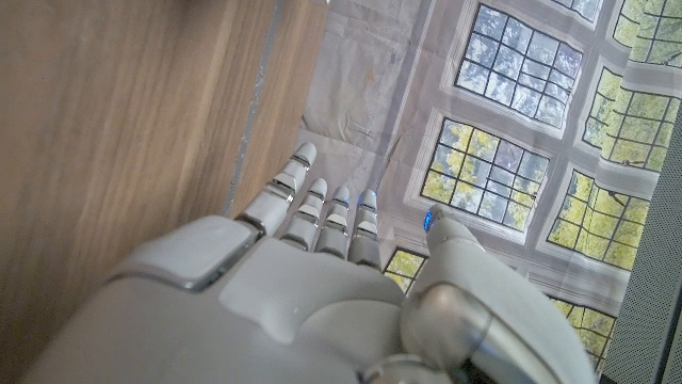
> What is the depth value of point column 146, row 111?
Looks like 11.9 cm.
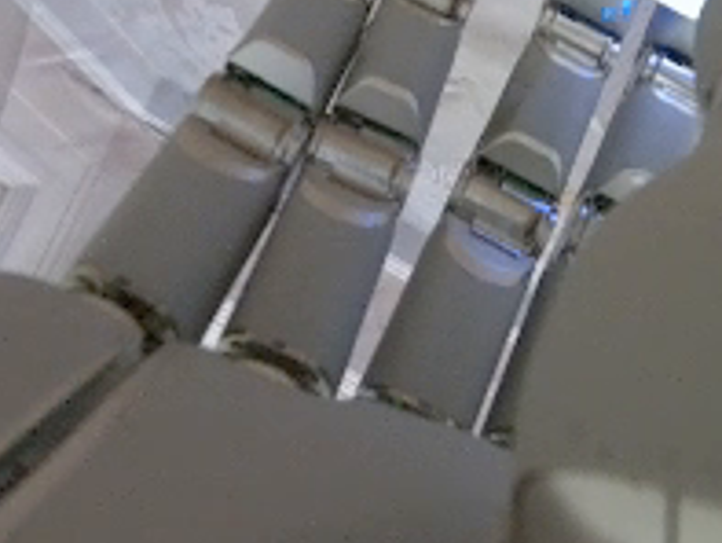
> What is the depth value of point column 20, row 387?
Looks like 6.9 cm.
